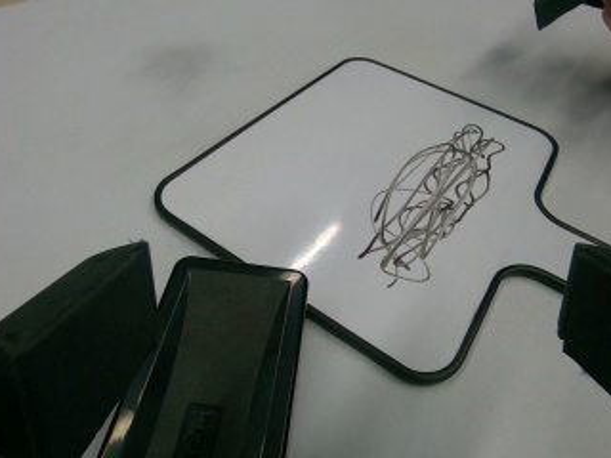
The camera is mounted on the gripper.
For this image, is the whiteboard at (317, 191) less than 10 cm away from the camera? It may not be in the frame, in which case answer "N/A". no
